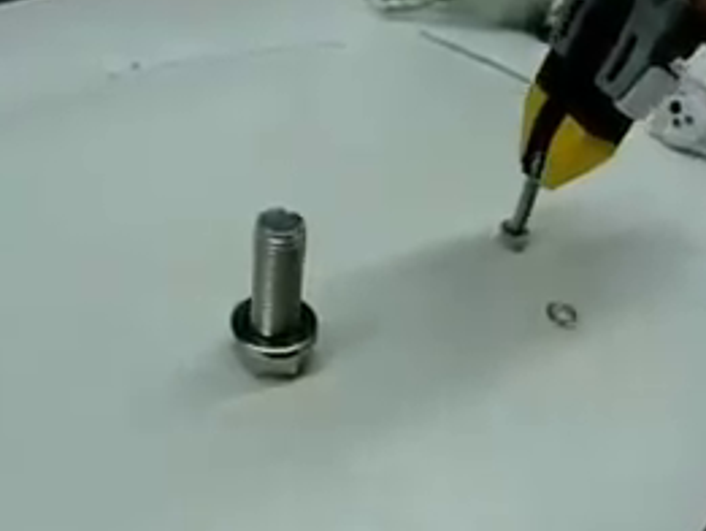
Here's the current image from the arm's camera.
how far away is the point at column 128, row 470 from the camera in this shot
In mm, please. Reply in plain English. In camera coordinates, the point at column 128, row 470 has a depth of 190 millimeters.
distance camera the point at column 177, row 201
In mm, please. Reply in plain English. Relative to the camera, the point at column 177, row 201 sits at a depth of 336 millimeters.
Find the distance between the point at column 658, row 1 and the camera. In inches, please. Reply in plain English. The point at column 658, row 1 sits 8.6 inches from the camera.
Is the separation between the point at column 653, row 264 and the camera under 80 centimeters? yes
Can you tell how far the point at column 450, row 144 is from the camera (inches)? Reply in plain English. The point at column 450, row 144 lies at roughly 17.9 inches from the camera.
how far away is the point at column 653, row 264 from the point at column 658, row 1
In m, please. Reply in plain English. From the point at column 658, row 1 to the point at column 653, row 264 it is 0.197 meters.
